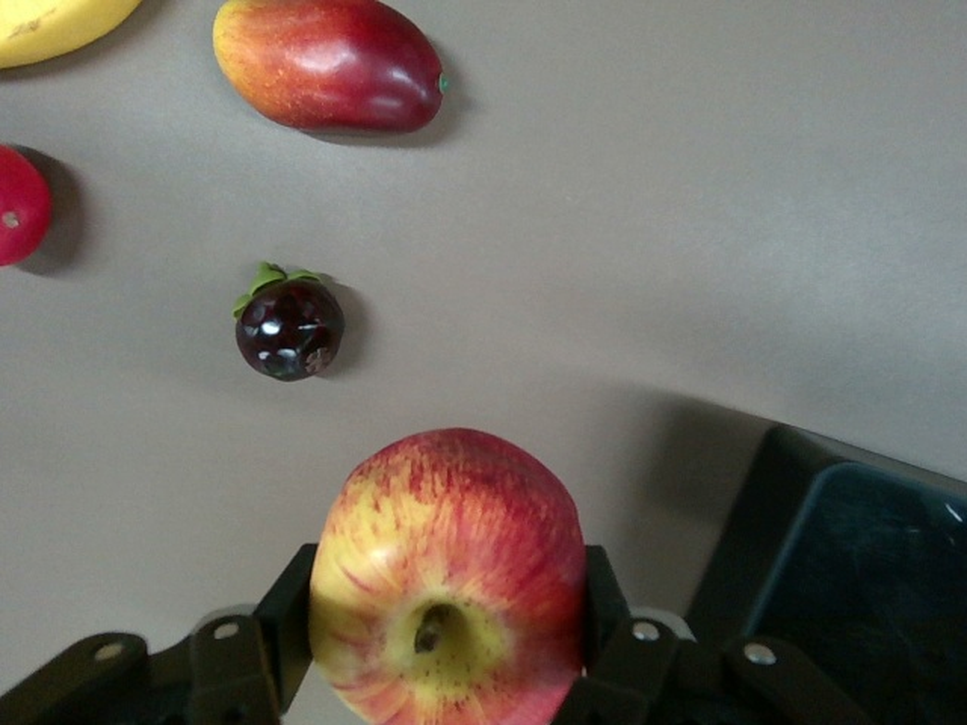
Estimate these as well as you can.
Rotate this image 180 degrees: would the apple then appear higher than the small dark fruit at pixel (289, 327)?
Yes.
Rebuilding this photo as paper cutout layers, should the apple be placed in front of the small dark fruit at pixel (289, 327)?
Yes.
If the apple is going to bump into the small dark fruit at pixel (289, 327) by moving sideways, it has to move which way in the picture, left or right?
Left.
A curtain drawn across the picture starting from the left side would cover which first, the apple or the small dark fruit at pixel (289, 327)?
The small dark fruit.
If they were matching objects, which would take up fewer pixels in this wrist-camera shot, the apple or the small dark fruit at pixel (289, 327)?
The small dark fruit.
